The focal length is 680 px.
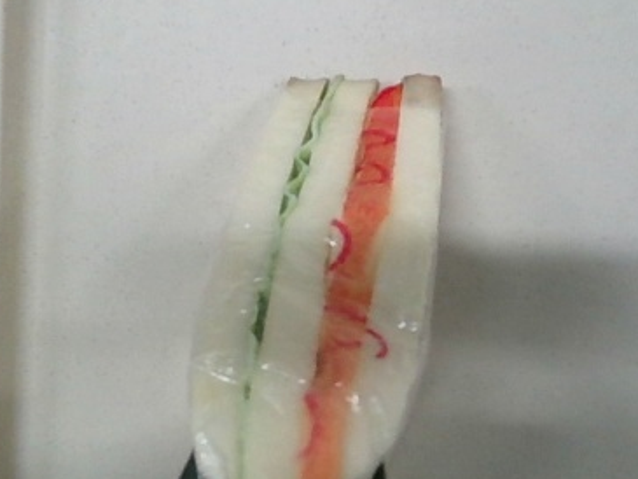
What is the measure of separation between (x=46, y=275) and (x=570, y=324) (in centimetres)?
16.7

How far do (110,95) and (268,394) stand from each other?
121mm

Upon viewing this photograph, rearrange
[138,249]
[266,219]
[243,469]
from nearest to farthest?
[243,469]
[266,219]
[138,249]

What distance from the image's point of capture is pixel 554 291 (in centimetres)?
20.8

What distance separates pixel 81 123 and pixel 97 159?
0.039ft

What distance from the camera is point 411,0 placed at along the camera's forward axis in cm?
19.8

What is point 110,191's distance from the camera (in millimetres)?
213

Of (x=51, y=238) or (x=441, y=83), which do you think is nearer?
(x=441, y=83)

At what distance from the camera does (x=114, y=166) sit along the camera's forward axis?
0.696ft

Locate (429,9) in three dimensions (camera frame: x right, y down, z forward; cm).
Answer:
(3.2, -6.7, 19.8)

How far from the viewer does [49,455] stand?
8.96 inches

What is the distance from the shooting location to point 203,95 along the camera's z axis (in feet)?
0.678

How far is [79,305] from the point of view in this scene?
0.220 meters

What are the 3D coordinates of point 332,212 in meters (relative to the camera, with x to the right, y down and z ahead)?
(0.003, -0.006, 0.148)

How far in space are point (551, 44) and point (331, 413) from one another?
13.2 cm

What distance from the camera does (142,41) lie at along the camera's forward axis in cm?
20.6

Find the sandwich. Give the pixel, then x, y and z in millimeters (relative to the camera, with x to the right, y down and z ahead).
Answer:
(322, 338), at (1, 19, 133)

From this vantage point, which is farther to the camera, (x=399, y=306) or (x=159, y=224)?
(x=159, y=224)
